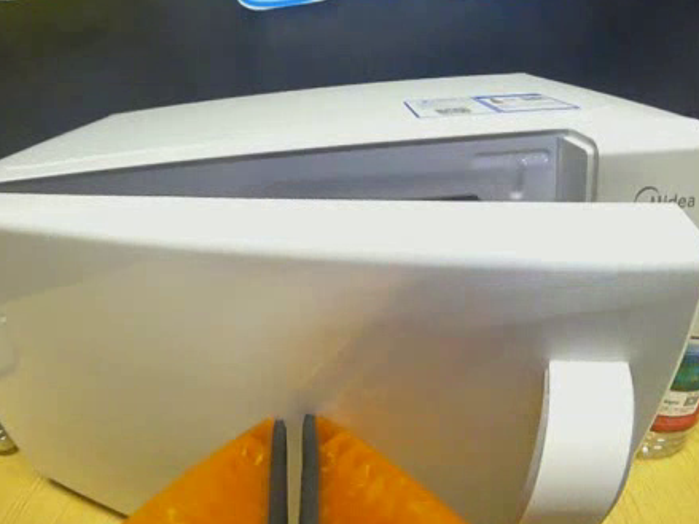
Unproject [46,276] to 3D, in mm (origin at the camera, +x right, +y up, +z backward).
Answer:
(-103, -8, -158)

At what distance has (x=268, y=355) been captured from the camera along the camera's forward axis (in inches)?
5.59

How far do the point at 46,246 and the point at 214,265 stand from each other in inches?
2.63

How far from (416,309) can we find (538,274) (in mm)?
30

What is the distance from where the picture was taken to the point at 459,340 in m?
0.123

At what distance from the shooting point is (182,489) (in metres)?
0.105

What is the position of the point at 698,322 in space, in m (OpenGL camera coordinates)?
(0.191, -0.042, -0.238)

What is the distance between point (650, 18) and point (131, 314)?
588 millimetres

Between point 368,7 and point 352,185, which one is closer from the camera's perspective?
point 352,185

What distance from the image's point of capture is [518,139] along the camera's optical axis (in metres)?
0.186

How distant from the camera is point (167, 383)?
0.164m

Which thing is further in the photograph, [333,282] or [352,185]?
[352,185]

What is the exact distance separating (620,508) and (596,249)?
0.848ft

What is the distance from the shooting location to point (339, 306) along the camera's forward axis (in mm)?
127

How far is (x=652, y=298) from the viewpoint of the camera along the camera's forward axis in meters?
0.106

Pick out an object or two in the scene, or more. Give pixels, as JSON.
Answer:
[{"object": "white microwave", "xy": [382, 134]}]

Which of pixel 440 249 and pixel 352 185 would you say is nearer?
pixel 440 249

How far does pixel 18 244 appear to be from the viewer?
0.156 metres
